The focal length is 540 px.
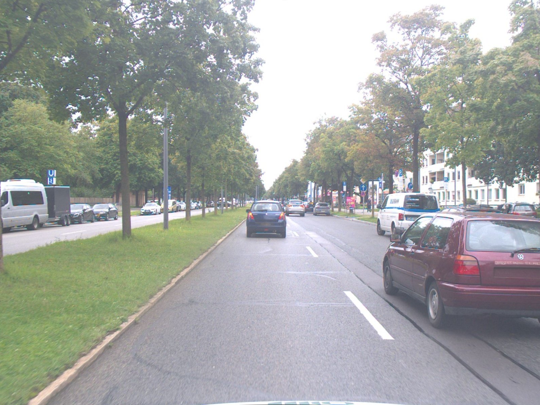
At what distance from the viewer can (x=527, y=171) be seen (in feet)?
139

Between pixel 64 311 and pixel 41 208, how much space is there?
28475mm

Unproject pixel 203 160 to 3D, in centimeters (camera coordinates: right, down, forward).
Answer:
(-361, -218, 2983)

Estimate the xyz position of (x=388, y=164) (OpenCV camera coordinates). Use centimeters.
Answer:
(841, -257, 3842)

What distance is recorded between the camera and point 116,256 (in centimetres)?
1261

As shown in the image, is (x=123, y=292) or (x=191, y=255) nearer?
(x=123, y=292)

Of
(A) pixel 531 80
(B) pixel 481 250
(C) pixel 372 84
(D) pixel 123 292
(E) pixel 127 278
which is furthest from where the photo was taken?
(C) pixel 372 84

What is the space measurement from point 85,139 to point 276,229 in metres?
64.7

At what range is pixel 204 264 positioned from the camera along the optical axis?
1312 centimetres

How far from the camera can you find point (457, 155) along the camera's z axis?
2306 cm

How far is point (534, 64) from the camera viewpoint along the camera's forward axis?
14183mm

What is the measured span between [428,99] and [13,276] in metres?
18.3

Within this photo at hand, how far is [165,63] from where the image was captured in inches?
531

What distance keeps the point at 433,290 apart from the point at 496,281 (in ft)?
3.92

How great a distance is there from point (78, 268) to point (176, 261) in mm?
1971

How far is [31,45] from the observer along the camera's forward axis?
364 inches

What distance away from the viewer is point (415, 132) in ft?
98.0

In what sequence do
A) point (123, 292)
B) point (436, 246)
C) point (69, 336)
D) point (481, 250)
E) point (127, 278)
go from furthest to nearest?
point (127, 278), point (123, 292), point (436, 246), point (481, 250), point (69, 336)

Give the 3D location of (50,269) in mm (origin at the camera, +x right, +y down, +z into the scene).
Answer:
(-4131, 1197, 10379)

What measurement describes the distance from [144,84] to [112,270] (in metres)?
6.27

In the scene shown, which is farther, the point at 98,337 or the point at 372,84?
the point at 372,84

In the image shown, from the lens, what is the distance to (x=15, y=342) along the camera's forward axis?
506 cm

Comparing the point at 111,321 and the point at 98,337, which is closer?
the point at 98,337
